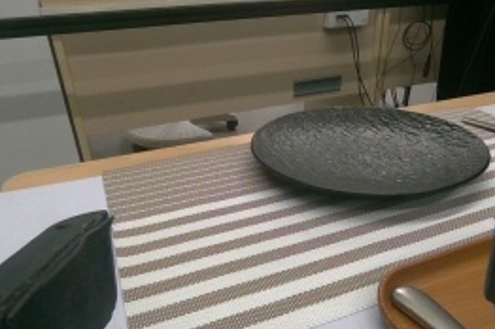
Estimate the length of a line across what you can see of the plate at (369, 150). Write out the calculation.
True span ≈ 19.9 cm
Edge pixels: (252, 152), (488, 152)
Span in the image = 488 - 252 = 236 px
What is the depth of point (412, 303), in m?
0.210
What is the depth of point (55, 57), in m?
1.203
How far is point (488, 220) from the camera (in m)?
0.292
